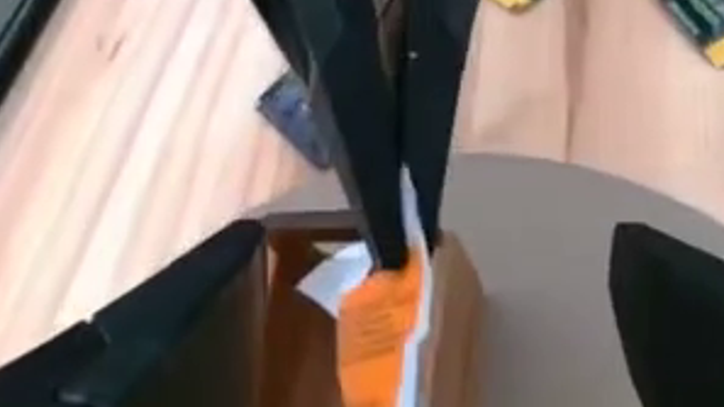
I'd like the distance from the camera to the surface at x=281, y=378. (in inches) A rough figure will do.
Around 12 in
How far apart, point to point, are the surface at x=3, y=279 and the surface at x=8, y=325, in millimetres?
Around 33 mm
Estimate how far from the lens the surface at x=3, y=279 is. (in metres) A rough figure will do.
Around 0.44 m
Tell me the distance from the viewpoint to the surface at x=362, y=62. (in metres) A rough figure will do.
Around 0.14 m
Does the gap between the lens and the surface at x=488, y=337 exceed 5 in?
Yes
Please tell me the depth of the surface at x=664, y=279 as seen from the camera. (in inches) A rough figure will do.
Around 4 in
